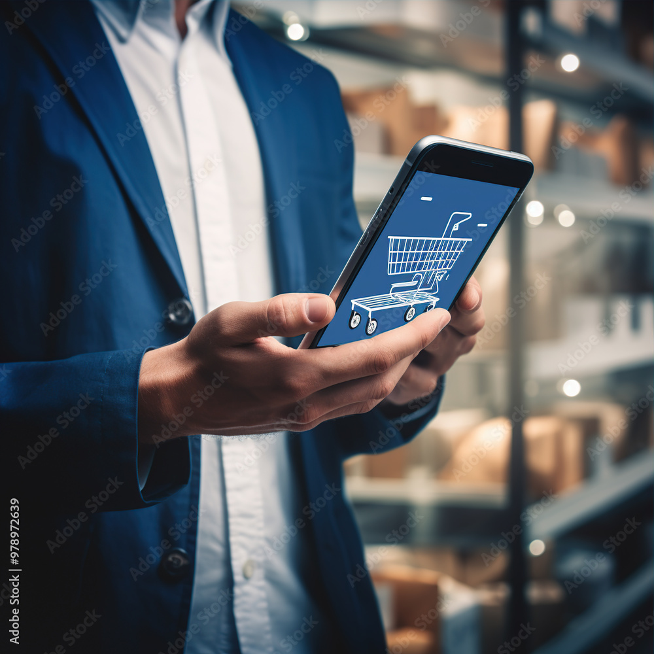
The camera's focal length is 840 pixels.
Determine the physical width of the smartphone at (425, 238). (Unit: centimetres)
6.1 cm.

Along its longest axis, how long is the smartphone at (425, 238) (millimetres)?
138 mm.

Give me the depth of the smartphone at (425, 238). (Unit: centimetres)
44.7 cm.

